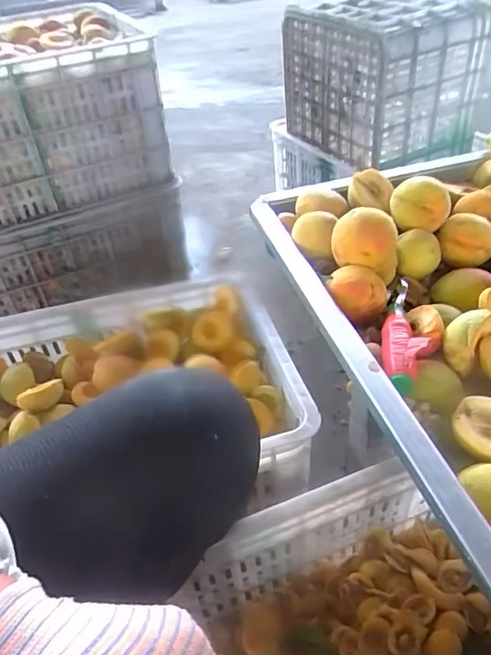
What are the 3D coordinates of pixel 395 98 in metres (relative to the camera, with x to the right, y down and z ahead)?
(0.304, -0.459, 1.067)

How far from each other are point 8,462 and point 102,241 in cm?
81.2

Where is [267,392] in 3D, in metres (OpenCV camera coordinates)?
(0.030, 0.089, 0.703)

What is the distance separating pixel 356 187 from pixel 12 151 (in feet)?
2.176

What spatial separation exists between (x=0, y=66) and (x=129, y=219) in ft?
1.105

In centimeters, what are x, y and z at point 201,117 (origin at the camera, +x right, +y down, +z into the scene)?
(-18.9, -91.9, 235.7)

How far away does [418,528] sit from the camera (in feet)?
2.028

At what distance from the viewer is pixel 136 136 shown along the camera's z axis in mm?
1065

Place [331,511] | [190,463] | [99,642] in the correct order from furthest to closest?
[331,511] → [190,463] → [99,642]

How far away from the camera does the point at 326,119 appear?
47.40 inches

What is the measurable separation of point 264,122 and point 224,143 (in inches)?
9.11

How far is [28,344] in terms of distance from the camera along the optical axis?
2.699ft

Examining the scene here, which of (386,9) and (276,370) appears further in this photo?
(386,9)

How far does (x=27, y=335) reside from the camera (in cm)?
81.7

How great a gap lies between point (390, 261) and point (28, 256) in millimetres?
791

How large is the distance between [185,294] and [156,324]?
0.064 meters

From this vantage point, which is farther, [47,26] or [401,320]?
[47,26]

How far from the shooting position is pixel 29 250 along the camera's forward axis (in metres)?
1.057

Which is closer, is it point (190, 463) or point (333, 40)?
point (190, 463)

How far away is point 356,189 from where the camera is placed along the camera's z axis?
0.617m

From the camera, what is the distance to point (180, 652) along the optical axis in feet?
0.715

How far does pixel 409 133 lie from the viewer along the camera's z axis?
114.1cm

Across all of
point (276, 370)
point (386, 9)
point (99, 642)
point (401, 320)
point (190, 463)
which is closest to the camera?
point (99, 642)
